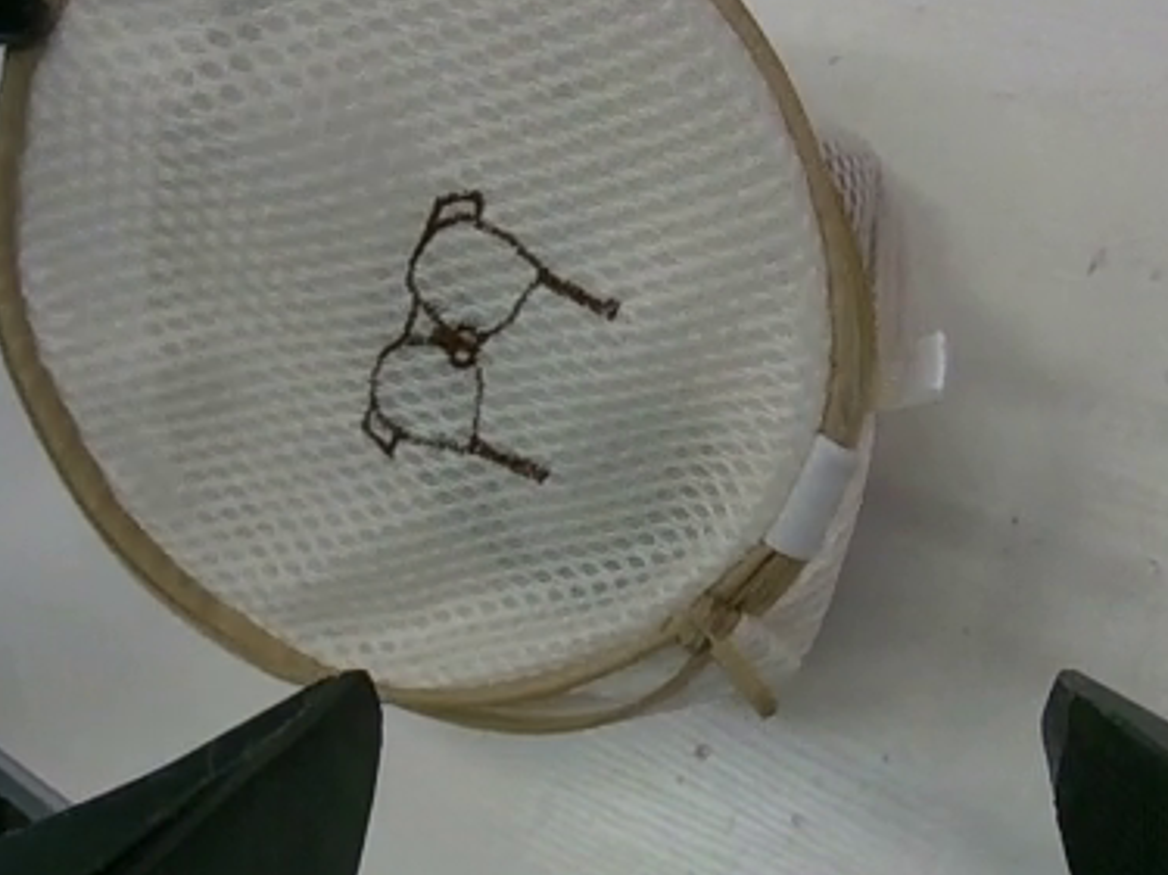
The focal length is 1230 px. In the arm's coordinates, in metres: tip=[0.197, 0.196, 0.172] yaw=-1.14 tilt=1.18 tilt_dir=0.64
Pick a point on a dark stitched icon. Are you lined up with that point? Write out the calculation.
Dark stitched icon: at (471, 278)
Where the gripper would land if lowered straight down: (1017, 751)
Error right in the image ≈ -0.063 m
Error up in the image ≈ 0.078 m
Image right, in the arm's axes = (cos(yaw), sin(yaw)) = (cos(-1.14), sin(-1.14)) = (0.418, -0.909)
Image up, in the arm's axes = (-sin(yaw), cos(yaw)) = (0.909, 0.418)
Move = error right * image right + error up * image up = -0.063 * (0.418, -0.909) + 0.078 * (0.909, 0.418) = (0.045, 0.090) m
Target = tip + move = (0.197, 0.196) + (0.045, 0.090) = (0.242, 0.286) m
Distance to move = sqrt(0.045^2 + 0.090^2) = 0.101 m
Lined up (within 0.02 m)? 0.101 >= 0.02, so no
